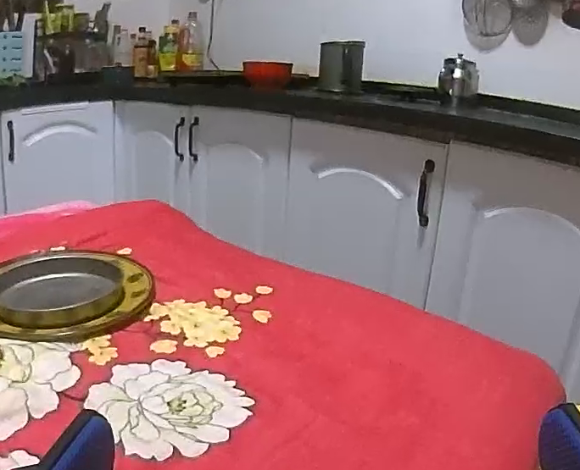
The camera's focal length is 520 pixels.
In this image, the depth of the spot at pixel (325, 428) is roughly 32.4 centimeters.
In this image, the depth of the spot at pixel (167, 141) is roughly 151.9 centimeters.
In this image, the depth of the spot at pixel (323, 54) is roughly 144.2 centimeters.
